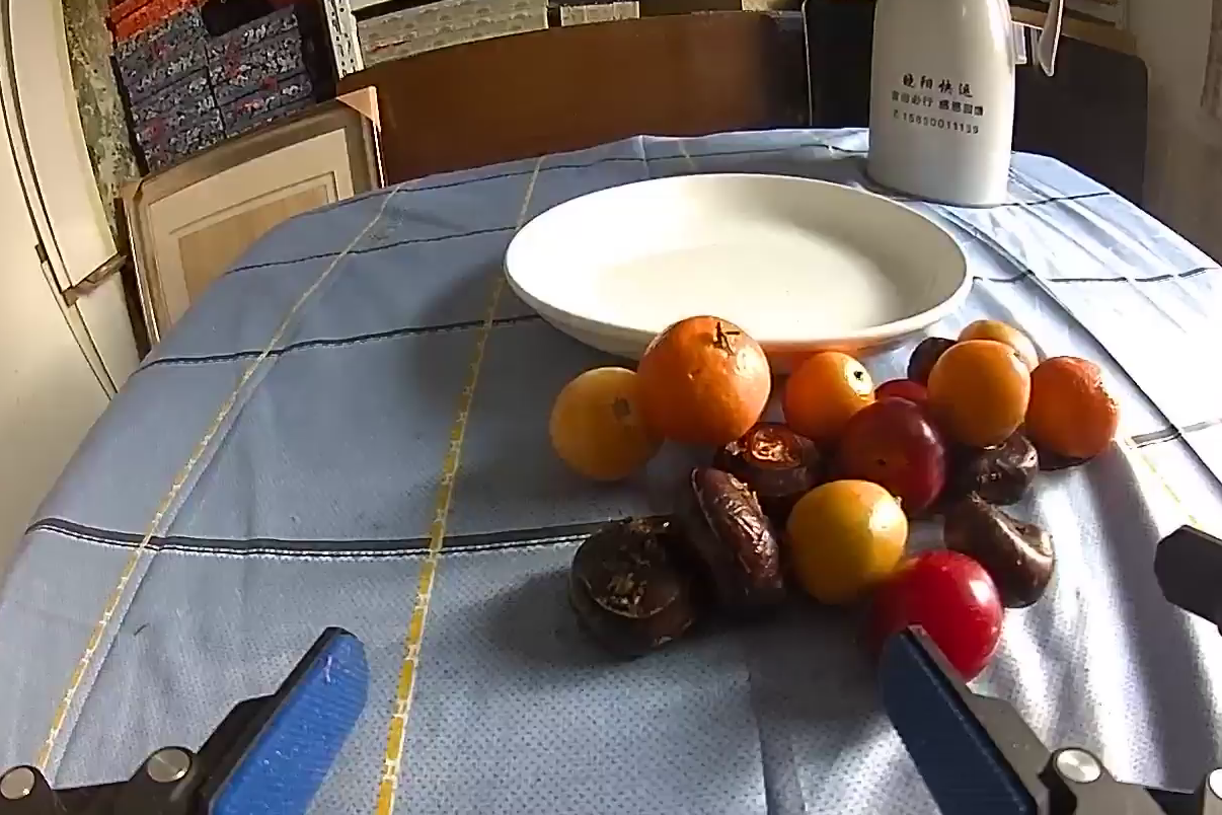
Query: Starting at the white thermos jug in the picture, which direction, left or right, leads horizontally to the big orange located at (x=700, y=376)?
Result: Left
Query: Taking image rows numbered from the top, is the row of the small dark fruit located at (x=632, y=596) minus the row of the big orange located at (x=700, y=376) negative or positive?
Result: Positive
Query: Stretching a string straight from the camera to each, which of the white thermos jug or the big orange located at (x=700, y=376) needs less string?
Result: The big orange
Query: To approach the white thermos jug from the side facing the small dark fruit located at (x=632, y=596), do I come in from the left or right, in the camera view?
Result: Left
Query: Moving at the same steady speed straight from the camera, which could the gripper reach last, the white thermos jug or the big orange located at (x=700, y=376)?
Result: The white thermos jug
